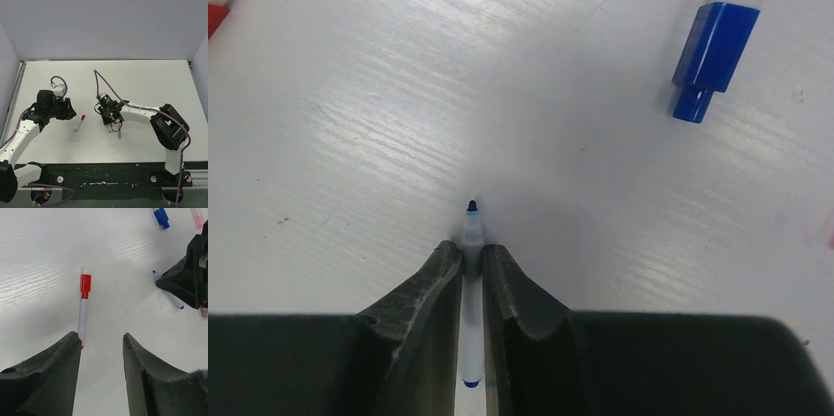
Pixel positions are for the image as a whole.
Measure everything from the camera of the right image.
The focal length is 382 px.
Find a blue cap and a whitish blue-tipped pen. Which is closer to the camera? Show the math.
Blue cap: pixel (713, 60), depth: about 11.0 cm
Whitish blue-tipped pen: pixel (470, 231), depth: about 14.5 cm
Compare the depths: 11.0 < 14.5
Closer: blue cap
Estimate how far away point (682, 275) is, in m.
0.145
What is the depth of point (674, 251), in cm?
14.2
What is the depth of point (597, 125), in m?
0.129
